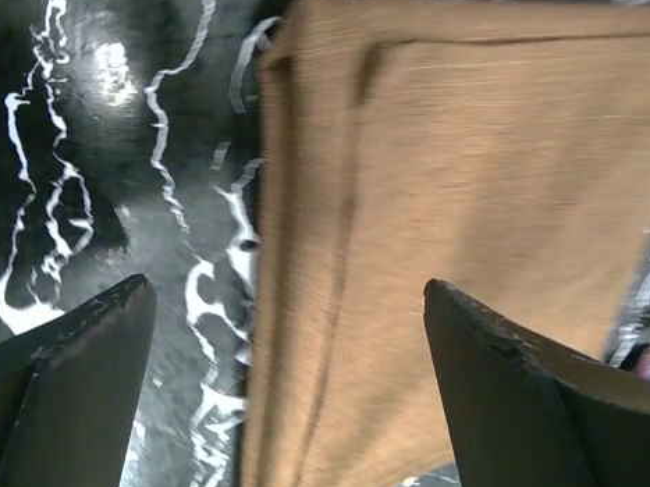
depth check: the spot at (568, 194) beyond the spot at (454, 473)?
No

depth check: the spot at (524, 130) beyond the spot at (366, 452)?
No

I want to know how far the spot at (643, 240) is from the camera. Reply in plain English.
Roughly 30.6 centimetres from the viewpoint.

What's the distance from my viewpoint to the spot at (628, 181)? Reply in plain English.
Around 27.0 centimetres.

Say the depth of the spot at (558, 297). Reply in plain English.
About 29.0 centimetres from the camera.

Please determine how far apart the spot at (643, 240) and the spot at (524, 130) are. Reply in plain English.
About 14.8 centimetres, straight-line.

